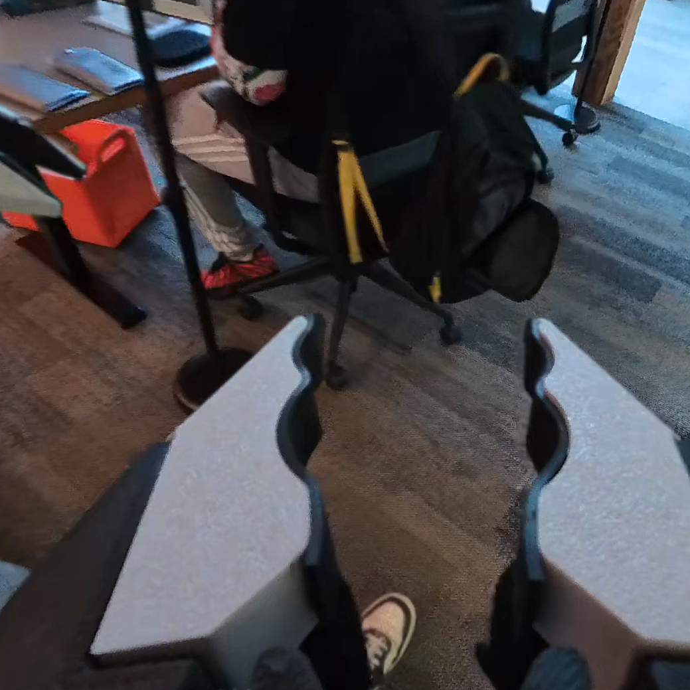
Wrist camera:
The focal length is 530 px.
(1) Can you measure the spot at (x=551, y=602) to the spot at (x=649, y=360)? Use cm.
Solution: 178.2 centimeters
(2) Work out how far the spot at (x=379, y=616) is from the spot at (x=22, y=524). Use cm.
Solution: 83.4 centimeters
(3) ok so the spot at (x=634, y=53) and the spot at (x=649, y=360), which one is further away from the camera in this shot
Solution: The spot at (x=634, y=53)
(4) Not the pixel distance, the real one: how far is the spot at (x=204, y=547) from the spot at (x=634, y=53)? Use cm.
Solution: 415.8 centimeters
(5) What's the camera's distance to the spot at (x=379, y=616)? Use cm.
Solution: 109.7 centimeters
